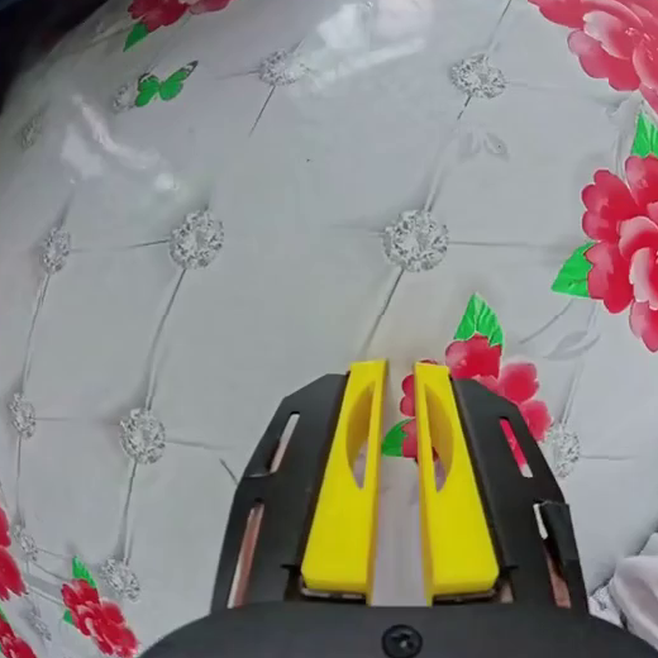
The camera sees the glossy white cover seen at (305,166) at a depth of one hundred seventy-six millimetres.
The estimated depth of the surface at (609,390) from the camera is one hundred forty-five millimetres.
The distance from the camera to the surface at (209,339) is one hundred seventy-eight millimetres.
The camera is separated from the surface at (168,139) by one hundred ninety millimetres.
